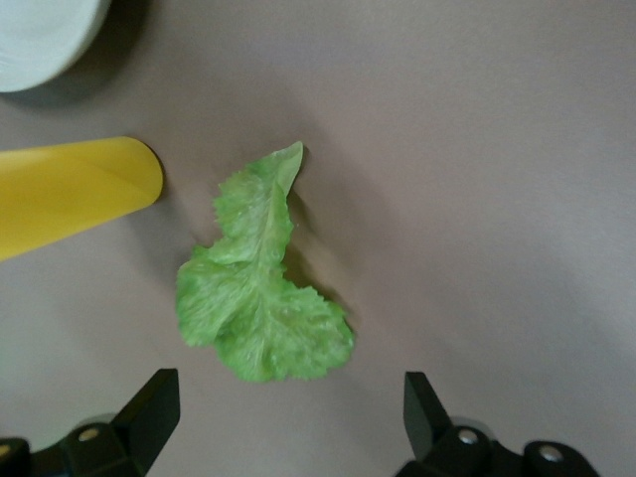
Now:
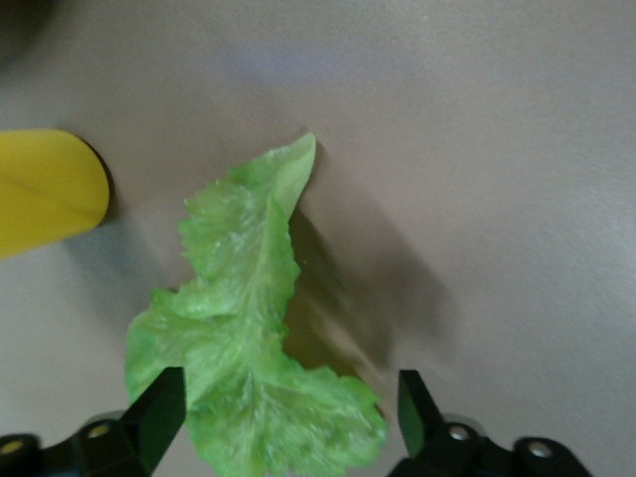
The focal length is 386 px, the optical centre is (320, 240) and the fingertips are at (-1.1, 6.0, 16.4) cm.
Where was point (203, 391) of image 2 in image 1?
[228, 316]
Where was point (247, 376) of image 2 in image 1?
[259, 304]
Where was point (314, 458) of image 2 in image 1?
[305, 362]
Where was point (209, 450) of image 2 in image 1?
[232, 358]
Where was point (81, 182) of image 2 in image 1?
[147, 173]
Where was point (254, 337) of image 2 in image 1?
[264, 274]
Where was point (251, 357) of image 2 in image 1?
[262, 287]
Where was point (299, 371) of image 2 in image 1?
[294, 289]
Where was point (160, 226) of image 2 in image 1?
[198, 202]
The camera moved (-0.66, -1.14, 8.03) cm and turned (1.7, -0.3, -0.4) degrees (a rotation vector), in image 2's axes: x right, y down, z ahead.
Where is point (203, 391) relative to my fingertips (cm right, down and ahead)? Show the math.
Match in image 1: (228, 316)
Lens distortion: small
Without the rotation = (228, 316) rotated by (-1.7, 0.3, 0.4) degrees = (229, 327)
Shift in y = 327 - 391 = -64 px
Pixels from centre = 327 - 240 = 87 px
Depth = (focal length * move down - pixels from centre * move ahead) / shift = (386 * (-1.14) - 87 * 8.03) / (-64) = (-440.04 - 698.61) / (-64) = -1138.65 / (-64) = 17.8 cm
Right of the camera = (x - centre x) * depth / focal length = (203 - 320) * 17.8 / 386 = -5.4 cm
Down from the camera = (y - centre y) * depth / focal length = (391 - 240) * 17.8 / 386 = 7.0 cm
Offset = (right, down, depth) - fingertips = (-5.4, 7.0, 17.8) - (-1.1, 6.0, 16.4) = (-4.3, 1.0, 1.4) cm
Between the fingers? maybe
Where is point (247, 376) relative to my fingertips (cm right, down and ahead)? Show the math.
Match in image 1: (259, 304)
Lens distortion: small
Without the rotation = (259, 304) rotated by (-1.7, 0.3, 0.4) degrees = (260, 315)
Shift in y = 315 - 376 = -61 px
Pixels from centre = 315 - 240 = 75 px
Depth = (focal length * move down - pixels from centre * move ahead) / shift = (386 * (-1.14) - 75 * 8.03) / (-61) = (-440.04 - 602.25) / (-61) = -1042.29 / (-61) = 17.1 cm
Right of the camera = (x - centre x) * depth / focal length = (247 - 320) * 17.1 / 386 = -3.2 cm
Down from the camera = (y - centre y) * depth / focal length = (376 - 240) * 17.1 / 386 = 6.0 cm
Offset = (right, down, depth) - fingertips = (-3.2, 6.0, 17.1) - (-1.1, 6.0, 16.4) = (-2.1, 0.0, 0.7) cm
Between the fingers? maybe
